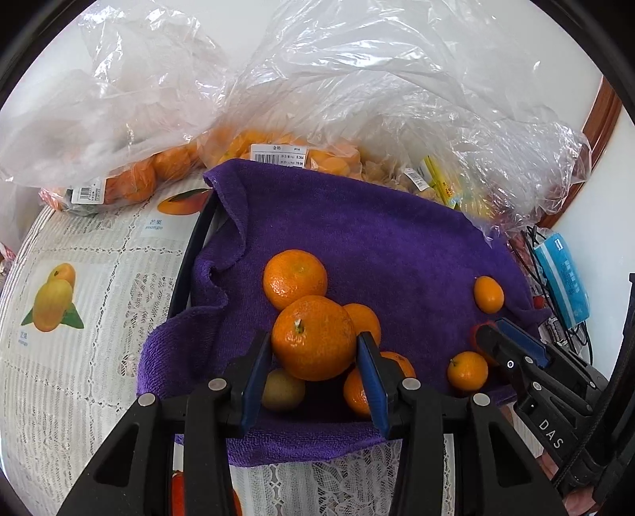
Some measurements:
| real distance the large stemmed orange mandarin at <313, 337> to the point at <274, 314> (centimeters) | 6.1 |
| the large stemmed orange mandarin at <313, 337> or the point at <274, 314> farther away | point at <274, 314> |
| the point at <299, 208> / the point at <118, 356> distance (centimeters) | 19.2 |
| the point at <299, 208> camera range (centimeters) | 22.0 |
